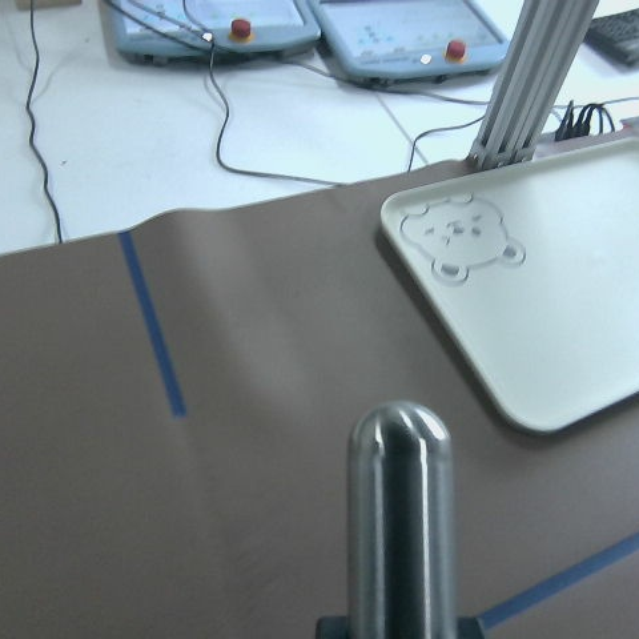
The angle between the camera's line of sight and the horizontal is 51°.
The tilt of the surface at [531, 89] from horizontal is 90°.
